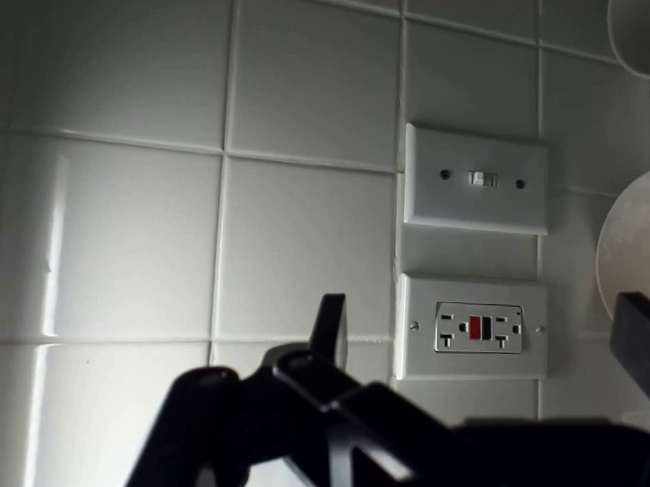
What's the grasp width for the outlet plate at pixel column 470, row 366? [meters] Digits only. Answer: 0.066
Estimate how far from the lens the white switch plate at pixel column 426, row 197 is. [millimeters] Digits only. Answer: 336
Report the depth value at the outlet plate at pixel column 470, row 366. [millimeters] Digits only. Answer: 337
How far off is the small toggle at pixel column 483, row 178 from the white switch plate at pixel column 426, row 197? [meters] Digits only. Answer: 0.046
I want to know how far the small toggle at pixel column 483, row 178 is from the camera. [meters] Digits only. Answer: 0.352
